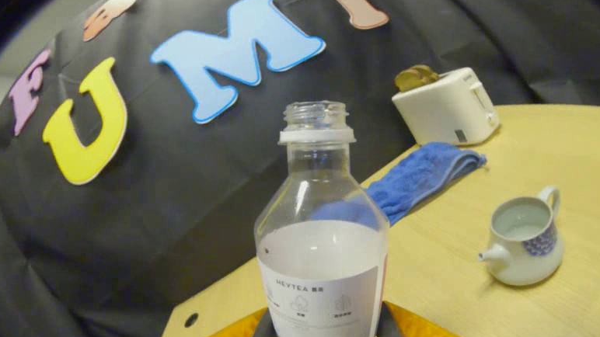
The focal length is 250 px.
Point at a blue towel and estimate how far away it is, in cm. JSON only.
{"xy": [439, 163], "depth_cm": 40.2}
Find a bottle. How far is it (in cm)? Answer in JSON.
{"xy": [322, 225], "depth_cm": 9.3}
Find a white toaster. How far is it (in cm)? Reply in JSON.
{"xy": [446, 109], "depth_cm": 41.4}
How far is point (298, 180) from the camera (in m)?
0.10
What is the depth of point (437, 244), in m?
0.29
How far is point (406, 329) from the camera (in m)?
0.10
